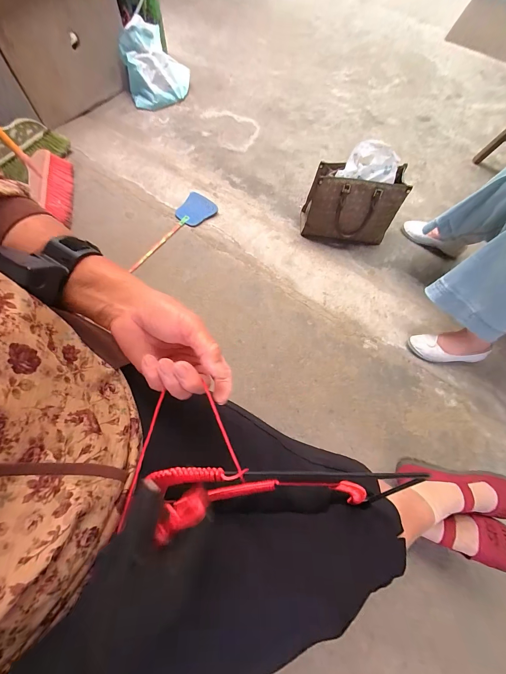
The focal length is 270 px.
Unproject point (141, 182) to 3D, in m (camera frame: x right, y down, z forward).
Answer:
(-0.470, -0.649, 1.149)

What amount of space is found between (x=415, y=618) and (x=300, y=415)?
0.487m

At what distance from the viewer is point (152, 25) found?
1394 mm

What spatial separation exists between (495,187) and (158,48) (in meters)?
1.636

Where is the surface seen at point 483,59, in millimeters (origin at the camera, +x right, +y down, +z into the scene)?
(1279, -1545, 1517)

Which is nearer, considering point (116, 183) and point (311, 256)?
point (311, 256)

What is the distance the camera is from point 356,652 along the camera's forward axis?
1.912 feet

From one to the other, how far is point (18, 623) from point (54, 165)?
4.494 ft

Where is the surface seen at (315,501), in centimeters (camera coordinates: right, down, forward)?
(8.7, 23.2, 38.5)

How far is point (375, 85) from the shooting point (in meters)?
1.436

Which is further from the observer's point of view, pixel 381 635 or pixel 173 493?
pixel 381 635

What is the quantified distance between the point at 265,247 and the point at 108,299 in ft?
2.740

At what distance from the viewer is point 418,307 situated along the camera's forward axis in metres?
0.939

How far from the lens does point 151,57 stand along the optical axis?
1350mm

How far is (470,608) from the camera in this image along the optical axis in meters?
0.617

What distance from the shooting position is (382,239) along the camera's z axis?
1041 mm

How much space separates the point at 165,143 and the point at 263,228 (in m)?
0.759

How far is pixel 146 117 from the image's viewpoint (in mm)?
1409

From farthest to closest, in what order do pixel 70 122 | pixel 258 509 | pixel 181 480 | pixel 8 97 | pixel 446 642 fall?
pixel 70 122 → pixel 8 97 → pixel 446 642 → pixel 258 509 → pixel 181 480

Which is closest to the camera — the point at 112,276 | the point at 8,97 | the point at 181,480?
the point at 181,480

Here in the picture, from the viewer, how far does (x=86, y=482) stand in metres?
0.215

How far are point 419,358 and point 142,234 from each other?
1.060 m

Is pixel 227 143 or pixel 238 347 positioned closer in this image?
pixel 238 347
